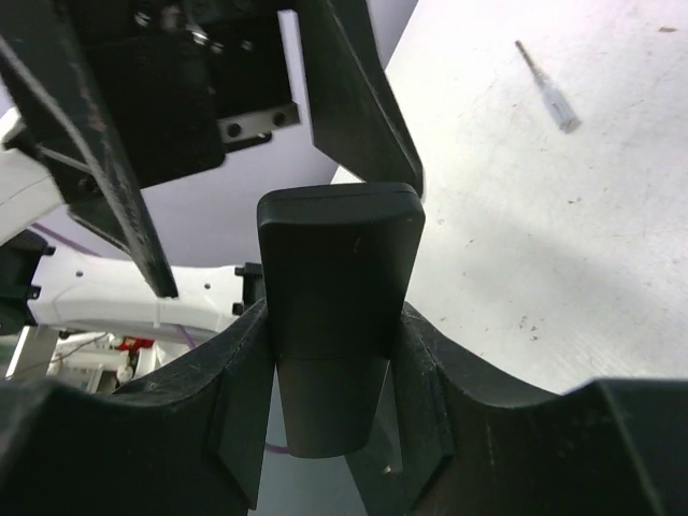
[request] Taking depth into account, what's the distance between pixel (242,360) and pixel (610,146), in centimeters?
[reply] Approximately 32.3 centimeters.
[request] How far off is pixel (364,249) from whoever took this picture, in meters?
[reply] It's 0.096 meters away.
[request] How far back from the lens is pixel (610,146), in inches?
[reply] Pixel (610,146) sits about 12.1 inches away.
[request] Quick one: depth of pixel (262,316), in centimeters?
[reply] That's 12.2 centimeters.
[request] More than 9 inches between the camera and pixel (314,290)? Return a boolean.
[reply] false
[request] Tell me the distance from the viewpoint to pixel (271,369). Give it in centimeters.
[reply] About 13.2 centimeters.
